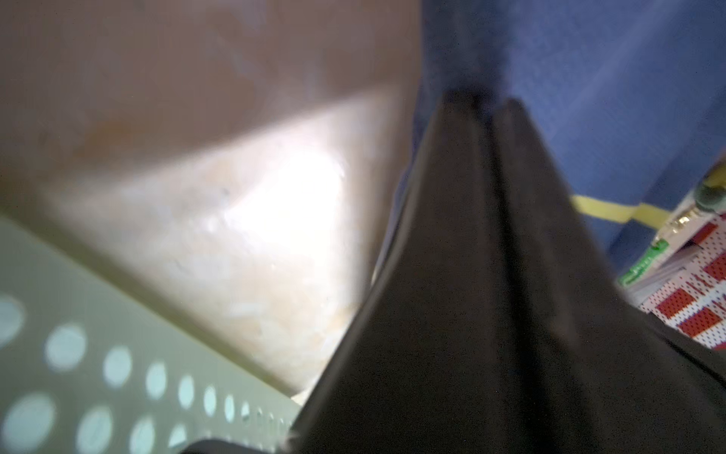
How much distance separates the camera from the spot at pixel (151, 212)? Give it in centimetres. 8.9 centimetres
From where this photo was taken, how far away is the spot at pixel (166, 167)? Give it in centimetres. 9.1 centimetres
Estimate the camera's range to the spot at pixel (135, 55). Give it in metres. 0.084 metres
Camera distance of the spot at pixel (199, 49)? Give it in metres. 0.092 metres
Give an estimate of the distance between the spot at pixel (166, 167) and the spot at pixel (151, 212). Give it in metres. 0.016 metres
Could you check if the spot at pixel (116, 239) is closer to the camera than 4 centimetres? no
